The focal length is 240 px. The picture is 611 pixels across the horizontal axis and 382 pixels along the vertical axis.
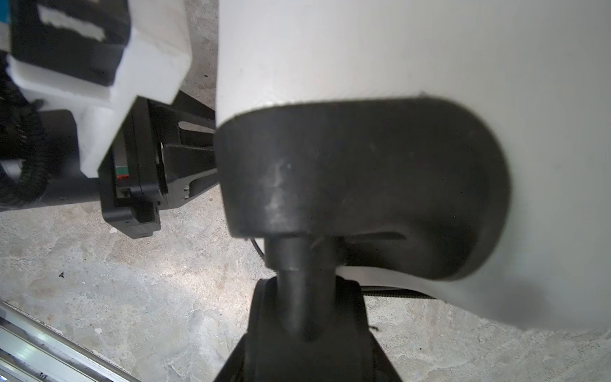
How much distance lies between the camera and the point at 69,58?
0.079m

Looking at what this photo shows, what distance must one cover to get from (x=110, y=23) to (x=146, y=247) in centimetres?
26.1

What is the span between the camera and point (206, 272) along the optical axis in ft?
0.894

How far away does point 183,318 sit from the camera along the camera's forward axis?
268 millimetres

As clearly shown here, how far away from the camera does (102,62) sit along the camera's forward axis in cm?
8.3

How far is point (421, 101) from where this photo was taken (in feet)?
0.169

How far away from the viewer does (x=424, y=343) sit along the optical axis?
0.275m

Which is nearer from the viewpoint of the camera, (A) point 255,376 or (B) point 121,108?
(A) point 255,376

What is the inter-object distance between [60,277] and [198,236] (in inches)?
6.68

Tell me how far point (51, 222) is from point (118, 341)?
153 millimetres

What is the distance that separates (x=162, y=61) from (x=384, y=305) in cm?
29.4

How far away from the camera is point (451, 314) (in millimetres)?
279

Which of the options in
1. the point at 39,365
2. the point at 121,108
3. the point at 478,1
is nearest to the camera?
the point at 478,1

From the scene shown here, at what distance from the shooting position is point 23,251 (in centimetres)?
26.8

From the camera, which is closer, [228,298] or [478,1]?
[478,1]

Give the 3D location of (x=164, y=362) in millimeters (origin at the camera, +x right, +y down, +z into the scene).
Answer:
(-168, 191, 264)

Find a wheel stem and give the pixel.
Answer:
(293, 261)

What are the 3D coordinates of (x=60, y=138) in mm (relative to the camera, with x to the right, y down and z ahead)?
(-124, -25, 120)
